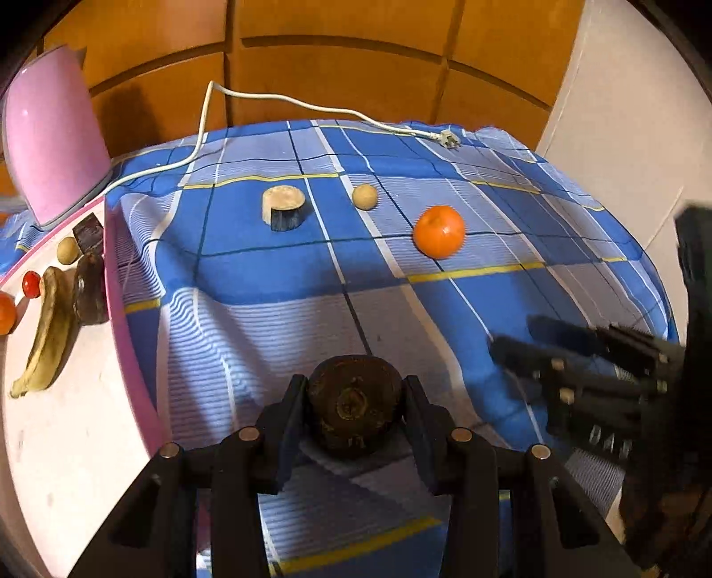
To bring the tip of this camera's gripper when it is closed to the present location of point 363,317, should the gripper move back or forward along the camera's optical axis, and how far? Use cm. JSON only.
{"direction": "forward", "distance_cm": 2.8}

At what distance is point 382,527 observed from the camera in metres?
0.091

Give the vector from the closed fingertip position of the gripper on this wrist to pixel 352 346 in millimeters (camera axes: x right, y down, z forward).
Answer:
(0, -15, 15)

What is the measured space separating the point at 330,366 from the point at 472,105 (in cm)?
62.7

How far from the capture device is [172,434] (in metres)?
0.099

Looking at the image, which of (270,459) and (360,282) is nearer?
(270,459)

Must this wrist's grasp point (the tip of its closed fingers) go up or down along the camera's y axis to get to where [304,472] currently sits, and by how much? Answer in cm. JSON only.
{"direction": "down", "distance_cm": 3.6}

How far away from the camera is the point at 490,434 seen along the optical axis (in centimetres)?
12.1

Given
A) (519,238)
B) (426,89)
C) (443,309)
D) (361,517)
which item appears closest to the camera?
(361,517)

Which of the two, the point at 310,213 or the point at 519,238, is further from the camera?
the point at 519,238

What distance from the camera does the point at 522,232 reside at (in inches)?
10.14

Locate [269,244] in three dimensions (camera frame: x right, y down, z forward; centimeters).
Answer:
(-6.0, -4.7, 18.7)

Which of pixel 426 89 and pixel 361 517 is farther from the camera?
pixel 426 89

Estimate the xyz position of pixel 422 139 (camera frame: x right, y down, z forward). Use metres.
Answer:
(0.116, -0.287, 0.388)

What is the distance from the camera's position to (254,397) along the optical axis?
119 mm

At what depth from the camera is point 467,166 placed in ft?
1.122

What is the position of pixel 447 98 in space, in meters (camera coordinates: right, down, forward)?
(0.190, -0.431, 0.409)

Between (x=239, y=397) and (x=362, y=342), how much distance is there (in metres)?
0.070

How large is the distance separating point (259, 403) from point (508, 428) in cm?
13.2

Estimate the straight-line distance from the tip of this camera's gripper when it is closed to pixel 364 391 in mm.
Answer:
30

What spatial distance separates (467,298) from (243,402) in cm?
15.6

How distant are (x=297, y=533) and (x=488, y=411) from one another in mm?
114

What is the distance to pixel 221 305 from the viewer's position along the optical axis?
0.146 m

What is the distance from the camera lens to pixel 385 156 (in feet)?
1.010

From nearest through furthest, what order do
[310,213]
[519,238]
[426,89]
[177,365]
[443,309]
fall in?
[177,365] < [443,309] < [310,213] < [519,238] < [426,89]

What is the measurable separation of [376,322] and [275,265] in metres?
0.077
